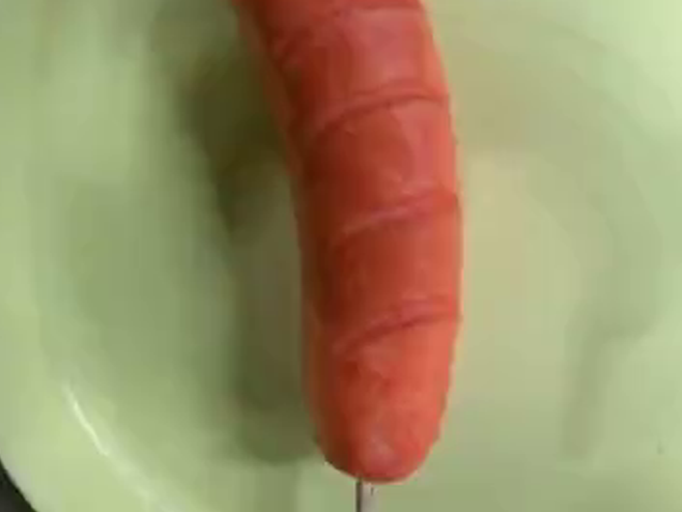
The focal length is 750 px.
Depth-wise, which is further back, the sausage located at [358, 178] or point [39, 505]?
Point [39, 505] is further.
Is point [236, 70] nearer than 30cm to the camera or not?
yes
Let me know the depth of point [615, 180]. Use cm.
I'd estimate 14.0cm.
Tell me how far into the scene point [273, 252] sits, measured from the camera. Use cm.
Around 14.7cm.
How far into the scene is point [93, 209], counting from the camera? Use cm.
It's 14.5cm away.
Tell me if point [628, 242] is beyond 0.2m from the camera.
no
